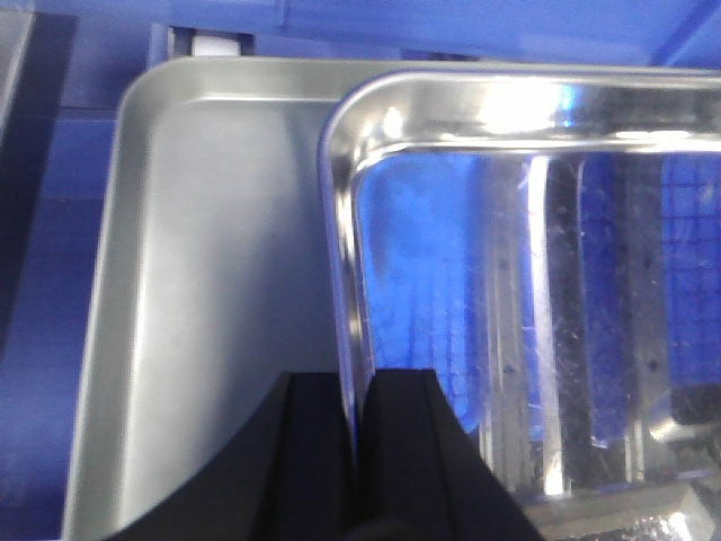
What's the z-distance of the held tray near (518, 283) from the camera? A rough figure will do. The camera sees the held tray near (518, 283) at a depth of 8 in.
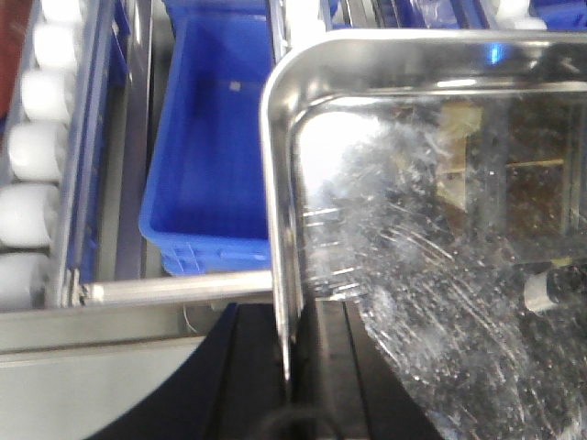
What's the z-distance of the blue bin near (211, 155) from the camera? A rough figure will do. The camera sees the blue bin near (211, 155) at a depth of 32 in.
